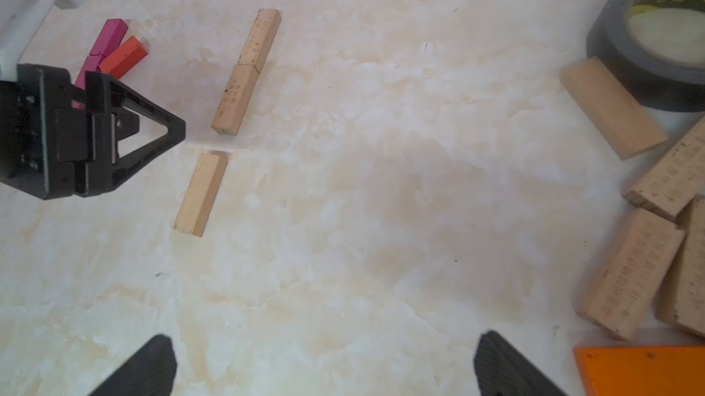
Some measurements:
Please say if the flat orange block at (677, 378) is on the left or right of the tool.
To grasp the flat orange block at (677, 378), the jaws have to slide right.
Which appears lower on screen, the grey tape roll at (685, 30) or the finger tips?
The finger tips are lower in the 2D image.
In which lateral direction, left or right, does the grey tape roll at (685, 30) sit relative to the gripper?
To bring the tool in line with the grey tape roll at (685, 30), nudge it right.
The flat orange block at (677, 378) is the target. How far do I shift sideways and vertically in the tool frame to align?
The alignment correction needed for the flat orange block at (677, 378) in the gripper's own frame is 19.7 centimetres to the right and 8.7 centimetres down.
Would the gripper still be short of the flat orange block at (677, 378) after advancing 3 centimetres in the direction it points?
yep
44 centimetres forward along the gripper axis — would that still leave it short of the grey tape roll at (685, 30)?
nope
